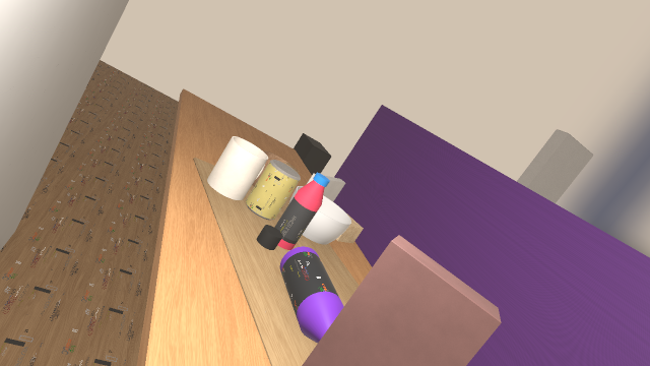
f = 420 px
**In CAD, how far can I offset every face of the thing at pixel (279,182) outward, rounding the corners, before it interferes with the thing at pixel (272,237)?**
8.7 cm.

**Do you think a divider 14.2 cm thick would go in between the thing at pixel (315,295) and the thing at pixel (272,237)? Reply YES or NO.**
NO.

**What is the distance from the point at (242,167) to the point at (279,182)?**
8.1 cm.

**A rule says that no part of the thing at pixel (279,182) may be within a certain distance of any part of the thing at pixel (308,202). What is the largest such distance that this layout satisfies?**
4.8 cm.

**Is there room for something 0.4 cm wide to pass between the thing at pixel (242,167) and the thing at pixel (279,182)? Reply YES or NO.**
YES.

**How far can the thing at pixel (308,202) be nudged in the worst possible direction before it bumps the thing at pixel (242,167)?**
11.1 cm.

